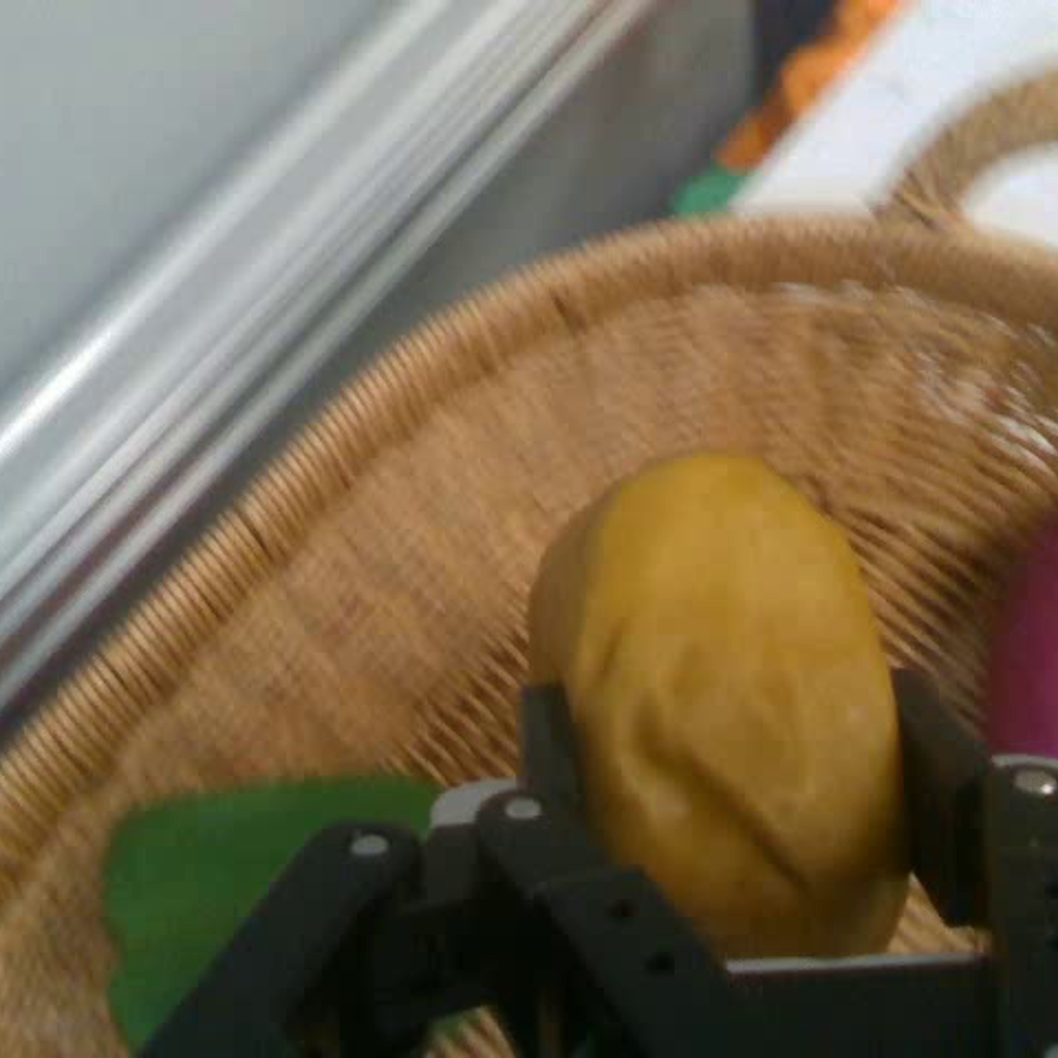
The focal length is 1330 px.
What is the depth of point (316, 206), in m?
0.519
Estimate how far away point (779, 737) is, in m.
0.160
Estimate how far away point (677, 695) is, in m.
0.164
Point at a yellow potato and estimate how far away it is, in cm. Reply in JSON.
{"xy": [728, 695], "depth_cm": 16.3}
